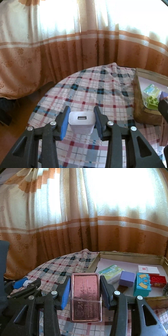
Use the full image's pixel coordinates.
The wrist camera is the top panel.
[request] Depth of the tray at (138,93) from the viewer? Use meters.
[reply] around 0.173 m
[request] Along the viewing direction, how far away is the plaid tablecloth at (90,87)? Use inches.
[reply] around 9.9 in
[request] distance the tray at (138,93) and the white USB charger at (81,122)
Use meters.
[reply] around 0.168 m
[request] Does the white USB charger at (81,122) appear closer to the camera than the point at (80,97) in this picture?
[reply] yes
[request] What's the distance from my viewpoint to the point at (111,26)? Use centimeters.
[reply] around 41.6 cm
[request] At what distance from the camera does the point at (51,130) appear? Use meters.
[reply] around 0.061 m
